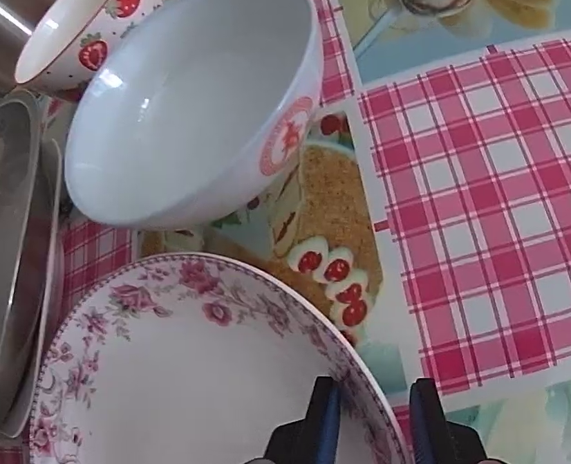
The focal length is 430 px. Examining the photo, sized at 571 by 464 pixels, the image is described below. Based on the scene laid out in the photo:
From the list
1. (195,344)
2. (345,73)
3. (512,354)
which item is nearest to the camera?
(512,354)

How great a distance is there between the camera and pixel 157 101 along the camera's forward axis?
18.7 centimetres

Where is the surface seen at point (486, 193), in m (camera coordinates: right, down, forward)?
(0.069, -0.015, 0.135)

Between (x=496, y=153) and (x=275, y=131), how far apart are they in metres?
0.08

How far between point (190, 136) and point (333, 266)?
82 mm

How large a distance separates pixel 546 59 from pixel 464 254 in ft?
0.30

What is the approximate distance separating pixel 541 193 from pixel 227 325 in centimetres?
12.2

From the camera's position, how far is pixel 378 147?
0.16 metres

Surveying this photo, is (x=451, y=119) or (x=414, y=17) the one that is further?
(x=414, y=17)

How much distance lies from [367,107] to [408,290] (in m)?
0.08

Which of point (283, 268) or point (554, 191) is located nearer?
point (554, 191)

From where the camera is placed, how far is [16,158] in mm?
241

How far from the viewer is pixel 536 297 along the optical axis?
0.12 m

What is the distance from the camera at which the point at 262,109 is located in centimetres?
15.7

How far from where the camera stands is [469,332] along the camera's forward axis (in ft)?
0.40

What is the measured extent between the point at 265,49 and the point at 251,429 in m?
0.14

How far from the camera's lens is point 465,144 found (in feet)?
0.48

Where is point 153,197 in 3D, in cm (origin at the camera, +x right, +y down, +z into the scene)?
(-5.4, -1.5, 16.6)

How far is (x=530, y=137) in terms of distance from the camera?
0.441 feet

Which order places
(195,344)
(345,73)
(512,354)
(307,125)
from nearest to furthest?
(512,354), (307,125), (195,344), (345,73)

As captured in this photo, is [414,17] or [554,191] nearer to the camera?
[554,191]

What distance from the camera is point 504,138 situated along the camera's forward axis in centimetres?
13.9

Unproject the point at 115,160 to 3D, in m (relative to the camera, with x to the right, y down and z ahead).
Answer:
(-0.075, -0.032, 0.175)
